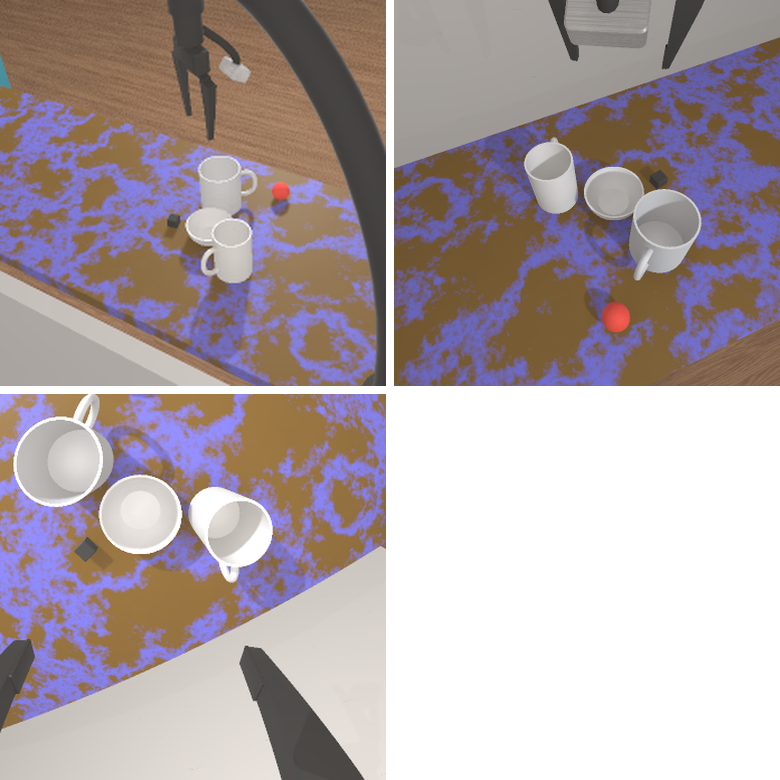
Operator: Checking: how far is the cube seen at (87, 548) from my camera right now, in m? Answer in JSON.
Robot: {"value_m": 0.340}
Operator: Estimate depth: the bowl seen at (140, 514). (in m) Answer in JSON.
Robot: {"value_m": 0.351}
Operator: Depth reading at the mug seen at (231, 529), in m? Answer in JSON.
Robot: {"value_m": 0.382}
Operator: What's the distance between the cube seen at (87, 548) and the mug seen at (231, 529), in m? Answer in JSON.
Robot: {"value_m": 0.201}
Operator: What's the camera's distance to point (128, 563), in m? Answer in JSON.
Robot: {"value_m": 0.383}
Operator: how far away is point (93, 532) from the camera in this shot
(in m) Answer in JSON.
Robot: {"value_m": 0.353}
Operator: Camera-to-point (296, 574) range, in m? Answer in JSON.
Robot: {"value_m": 0.438}
